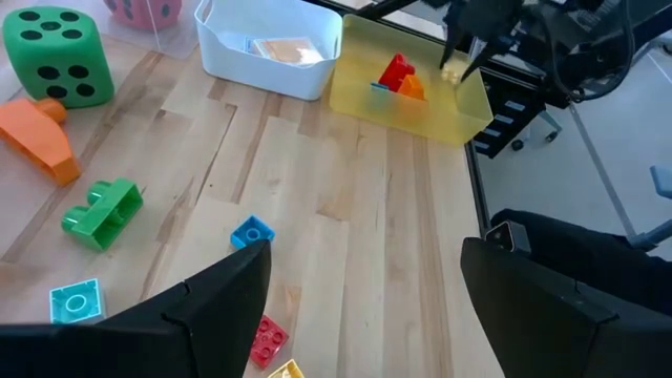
what's the in-plane offset to the green die near (53,37) from the tool tip's line
Give it in mm.
Answer: 303 millimeters to the left and 87 millimeters up
How far is the green die near (53,37) in front of your fingers, counting only the direction they point? Give it in mm.
Answer: 279 millimeters
